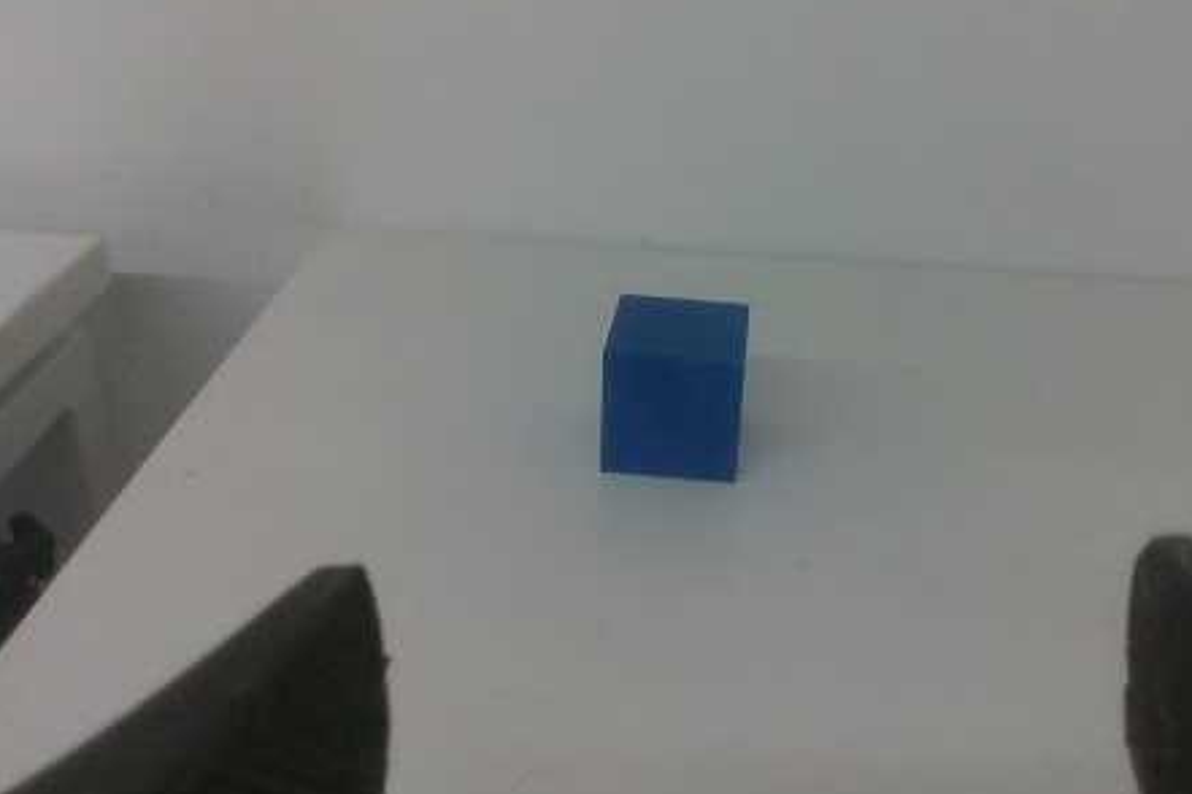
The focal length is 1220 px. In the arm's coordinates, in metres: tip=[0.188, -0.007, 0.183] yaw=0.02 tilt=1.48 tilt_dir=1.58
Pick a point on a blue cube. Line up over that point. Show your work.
Blue cube: pixel (677, 390)
Where the gripper would land: below the picture
Error right in the picture ≈ -0.010 m
Error up in the picture ≈ 0.293 m
Picture right, in the arm's axes = (cos(yaw), sin(yaw)) = (cos(0.02), sin(0.02)) = (1.000, 0.020)
Picture up, in the arm's axes = (-sin(yaw), cos(yaw)) = (-0.020, 1.000)
Move = error right · picture right + error up · picture up = -0.010 · (1.000, 0.020) + 0.293 · (-0.020, 1.000) = (-0.016, 0.293) m
New position = tip + move = (0.188, -0.007) + (-0.016, 0.293) = (0.172, 0.286) m
Distance to move = √((-0.016)² + 0.293²) = 0.293 m
Lined up already (within 0.02 m)? 0.293 ≥ 0.02, so no
